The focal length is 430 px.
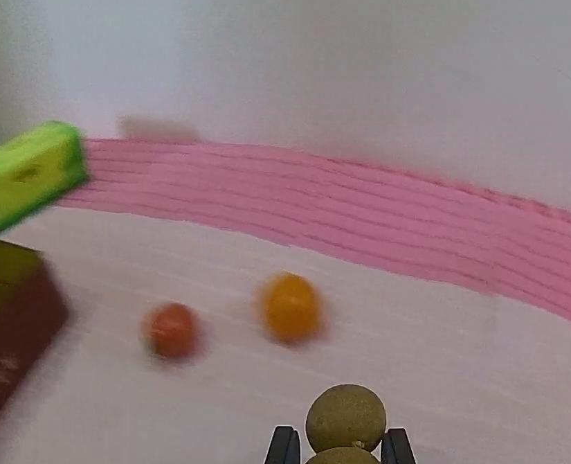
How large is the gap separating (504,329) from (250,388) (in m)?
0.157

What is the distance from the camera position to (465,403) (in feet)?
0.634

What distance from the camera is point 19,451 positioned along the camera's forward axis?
18.0 centimetres

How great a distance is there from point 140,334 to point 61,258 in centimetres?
13.1

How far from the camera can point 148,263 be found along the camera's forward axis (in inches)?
11.90

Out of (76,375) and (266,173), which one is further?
(266,173)

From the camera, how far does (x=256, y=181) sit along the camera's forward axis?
15.44 inches

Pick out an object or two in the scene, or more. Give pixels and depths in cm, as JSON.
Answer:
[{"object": "small orange fruit", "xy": [291, 307], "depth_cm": 22.3}, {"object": "pink mat", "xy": [474, 221], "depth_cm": 32.8}, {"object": "small red tomato", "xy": [170, 329], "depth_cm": 22.0}]

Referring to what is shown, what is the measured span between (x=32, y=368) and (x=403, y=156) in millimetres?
352

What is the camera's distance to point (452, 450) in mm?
172

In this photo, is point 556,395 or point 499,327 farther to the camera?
point 499,327

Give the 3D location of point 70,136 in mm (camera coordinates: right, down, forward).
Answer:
(-223, -109, 400)

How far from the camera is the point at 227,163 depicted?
0.425m

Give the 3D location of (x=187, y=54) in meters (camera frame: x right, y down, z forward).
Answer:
(-0.107, -0.194, 0.424)

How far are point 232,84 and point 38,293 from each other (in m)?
0.282

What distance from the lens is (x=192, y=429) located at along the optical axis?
0.192 metres

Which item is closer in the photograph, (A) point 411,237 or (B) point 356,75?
(A) point 411,237

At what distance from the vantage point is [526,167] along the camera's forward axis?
1.119 feet
